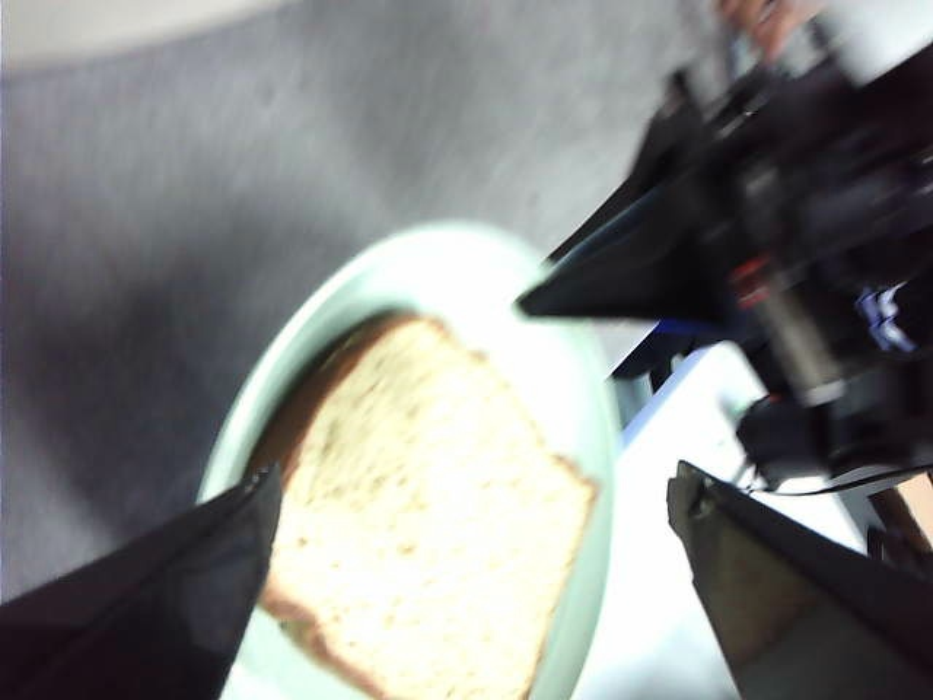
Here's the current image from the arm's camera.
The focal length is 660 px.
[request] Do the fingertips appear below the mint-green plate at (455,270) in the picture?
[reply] Yes.
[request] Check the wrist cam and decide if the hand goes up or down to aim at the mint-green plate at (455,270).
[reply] Up.
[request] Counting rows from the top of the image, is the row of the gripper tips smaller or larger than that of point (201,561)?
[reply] Smaller.
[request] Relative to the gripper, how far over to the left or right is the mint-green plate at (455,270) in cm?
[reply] 0.7 cm left.
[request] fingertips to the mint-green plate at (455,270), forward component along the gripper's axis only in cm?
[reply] About 9.8 cm.
